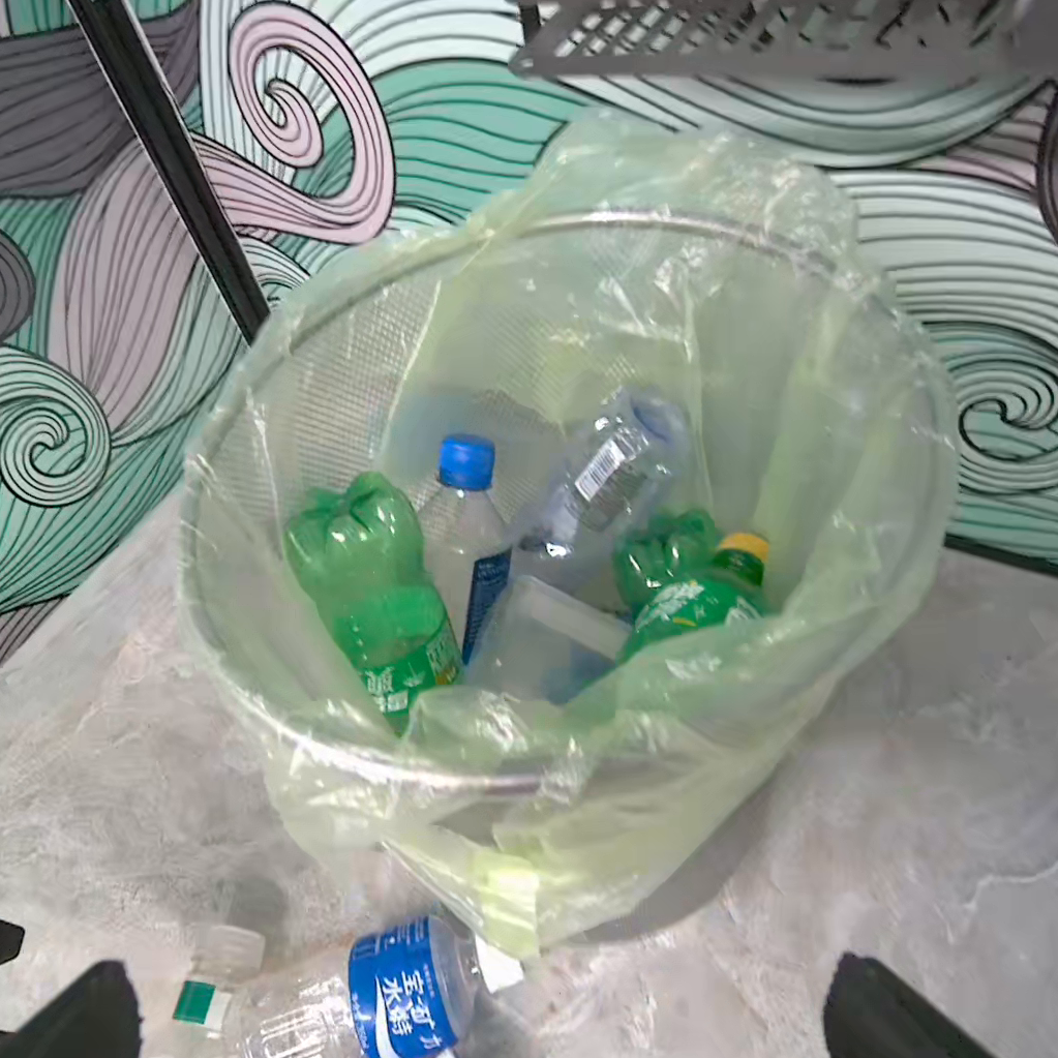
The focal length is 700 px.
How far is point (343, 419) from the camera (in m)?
0.329
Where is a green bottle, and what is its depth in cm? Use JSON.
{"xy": [357, 535], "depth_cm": 31.0}
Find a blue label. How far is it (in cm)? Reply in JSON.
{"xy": [404, 1030], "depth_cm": 35.7}
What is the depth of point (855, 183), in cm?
40.5
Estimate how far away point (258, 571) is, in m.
0.278
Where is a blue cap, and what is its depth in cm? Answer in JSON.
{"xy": [466, 452], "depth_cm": 37.5}
